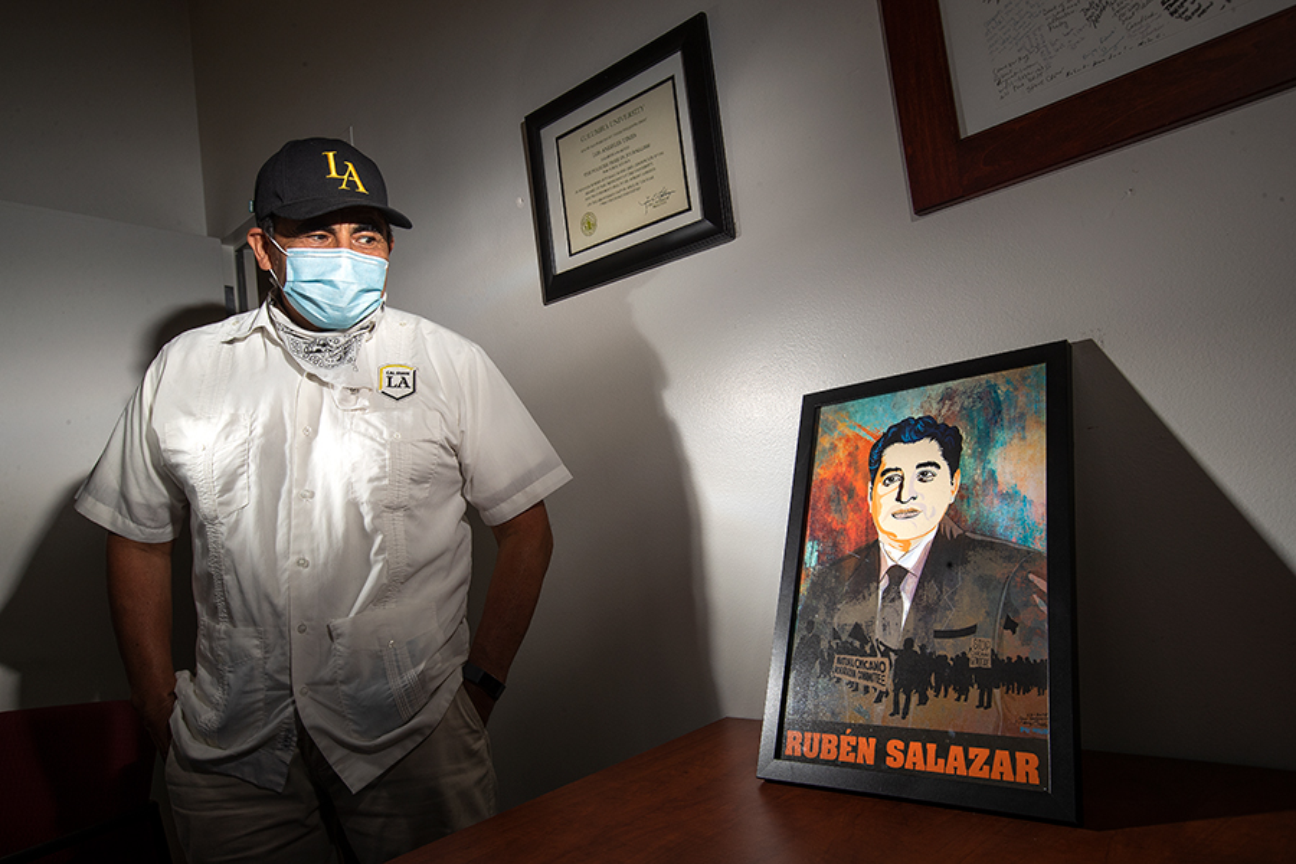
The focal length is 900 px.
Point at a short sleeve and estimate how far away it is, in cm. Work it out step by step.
Position in the image: (134, 475)
Edge pixels: (131, 539), (159, 356)
Span in pixels = √((159 - 131)² + (539 - 356)²) = 185 px
Actual span ≈ 26.7 cm
Depth = focal length · actual span / span in pixels = 900 · 26.7 / 185 = 129.9 cm
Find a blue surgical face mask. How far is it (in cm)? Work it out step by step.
Position in the image: (333, 285)
Edge pixels: (284, 278), (382, 293)
Span in pixels = √((382 - 284)² + (293 - 278)²) = 99 px
Actual span ≈ 14.1 cm
Depth = focal length · actual span / span in pixels = 900 · 14.1 / 99 = 128.2 cm
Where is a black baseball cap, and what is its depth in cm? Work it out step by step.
Position in the image: (320, 182)
Edge pixels: (257, 179), (386, 186)
Span in pixels = √((386 - 257)² + (186 - 179)²) = 129 px
Actual span ≈ 18.8 cm
Depth = focal length · actual span / span in pixels = 900 · 18.8 / 129 = 131.2 cm
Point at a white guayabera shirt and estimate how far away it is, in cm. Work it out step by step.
Position in the image: (318, 530)
Edge pixels: (280, 785), (366, 323)
Span in pixels = √((366 - 280)² + (785 - 323)²) = 470 px
Actual span ≈ 65.2 cm
Depth = focal length · actual span / span in pixels = 900 · 65.2 / 470 = 124.9 cm
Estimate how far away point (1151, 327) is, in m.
0.949
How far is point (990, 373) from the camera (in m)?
0.969
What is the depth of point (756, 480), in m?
1.242
